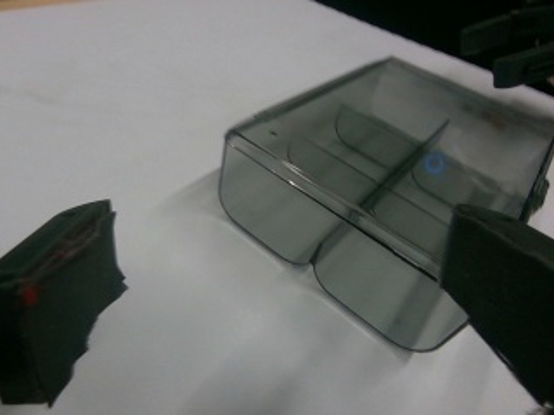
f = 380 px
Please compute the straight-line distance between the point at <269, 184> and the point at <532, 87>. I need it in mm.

438 mm.

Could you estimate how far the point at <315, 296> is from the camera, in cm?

17.5 cm.

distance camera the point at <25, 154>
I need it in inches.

7.8 in.

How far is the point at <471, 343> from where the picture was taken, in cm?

17.8 cm.

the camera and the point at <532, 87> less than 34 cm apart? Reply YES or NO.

NO.

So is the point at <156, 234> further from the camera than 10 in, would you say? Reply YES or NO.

NO.

